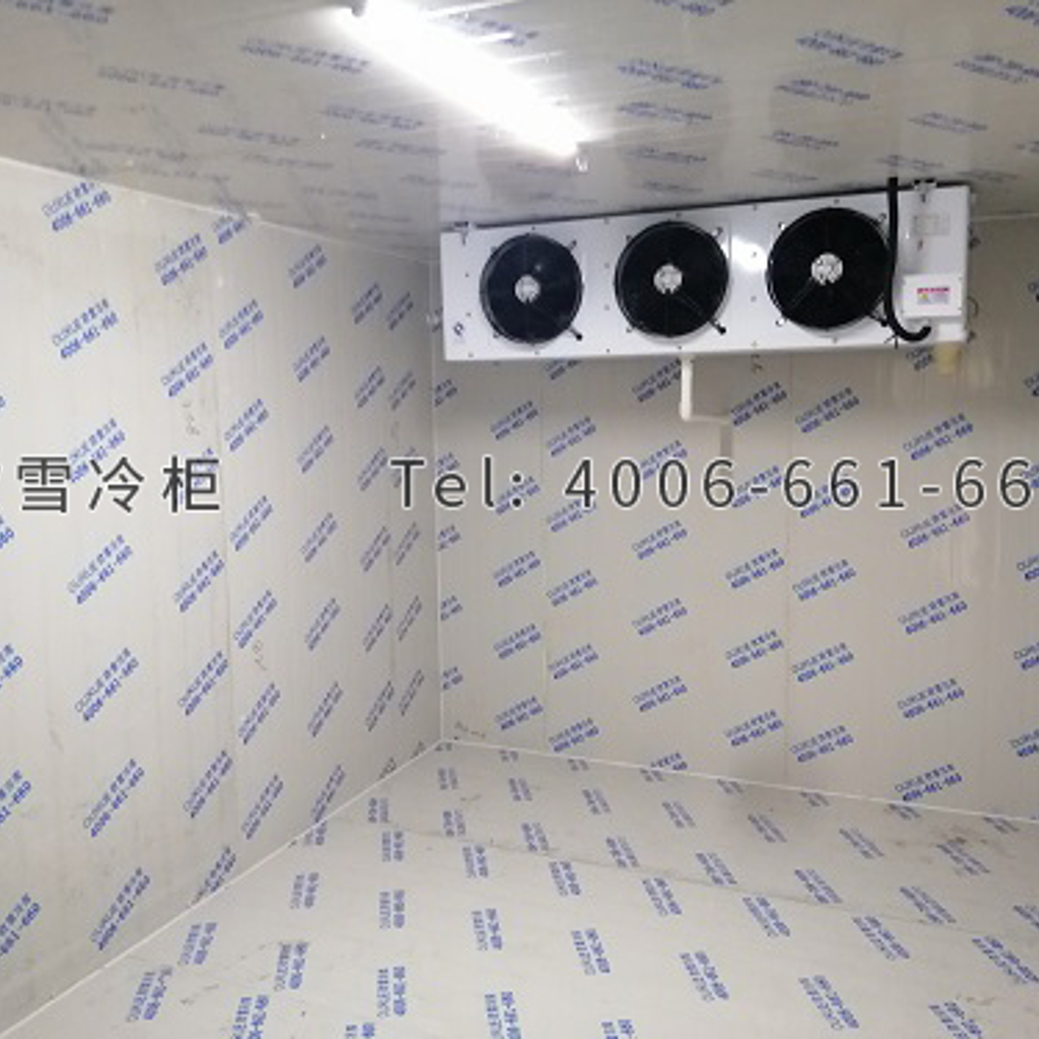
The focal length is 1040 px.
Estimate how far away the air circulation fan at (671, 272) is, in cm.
309.2
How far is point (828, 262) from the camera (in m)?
2.87
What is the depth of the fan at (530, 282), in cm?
327.0
